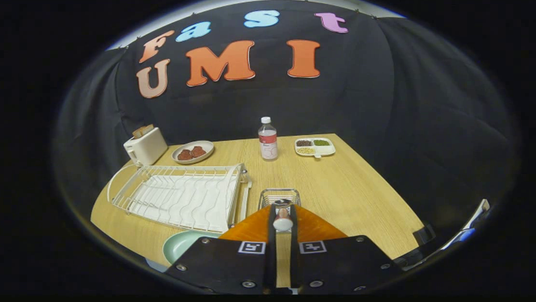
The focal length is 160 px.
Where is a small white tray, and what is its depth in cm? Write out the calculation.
Position in the image: (322, 150)
Opposite edges: (295, 148), (335, 148)
Span in the image = 335 - 295 = 40 px
True span ~ 16.0 cm
Depth = focal length * true span / span in the image = 160 * 16.0 / 40 = 64.0 cm
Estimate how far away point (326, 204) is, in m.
0.360
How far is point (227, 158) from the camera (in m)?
0.593
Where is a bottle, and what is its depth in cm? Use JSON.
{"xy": [266, 131], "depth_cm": 50.5}
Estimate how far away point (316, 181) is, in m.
0.444
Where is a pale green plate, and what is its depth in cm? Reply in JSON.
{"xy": [178, 242], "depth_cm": 23.0}
